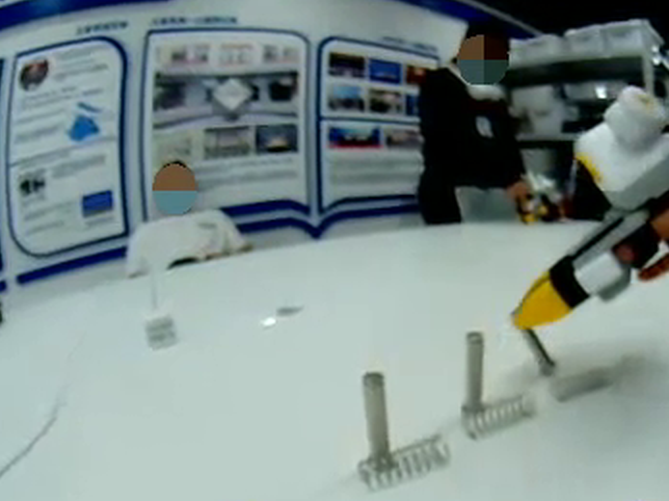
Between the spot at <434, 347> and the spot at <234, 259>, the one closer to the camera is the spot at <434, 347>.
Between the spot at <280, 141> and the spot at <251, 370>, the one closer to the camera is the spot at <251, 370>.
Between the spot at <351, 139> and the spot at <506, 351>, the one closer to the camera is the spot at <506, 351>.
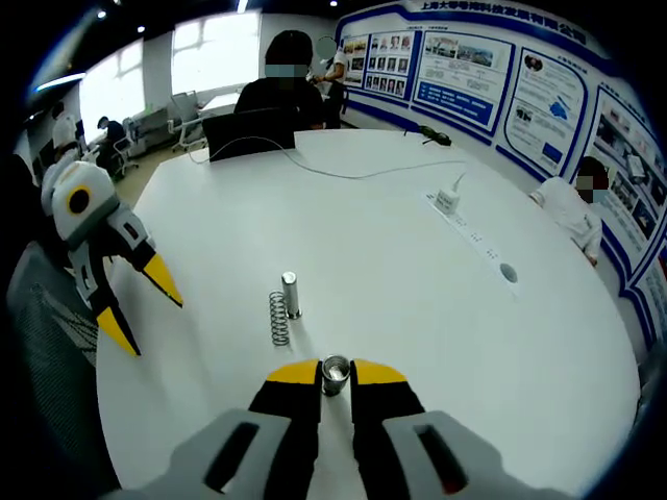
Between the spot at <255, 275> and the spot at <456, 119>, the one closer to the camera is the spot at <255, 275>.
Between the spot at <228, 288> and the spot at <356, 267>, the one closer to the camera is the spot at <228, 288>.
Between the spot at <359, 70> and the spot at <295, 140>, the one closer to the camera is the spot at <295, 140>.
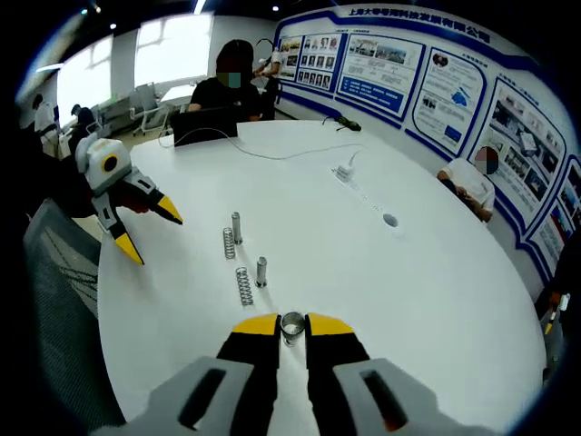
Between the spot at <240, 163> and the spot at <297, 90>, the one closer to the camera is the spot at <240, 163>.
Between the spot at <312, 226> and the spot at <397, 291>, the one closer to the camera is the spot at <397, 291>.
Between the spot at <441, 259> and the spot at <352, 118>, the one closer to the camera is the spot at <441, 259>.
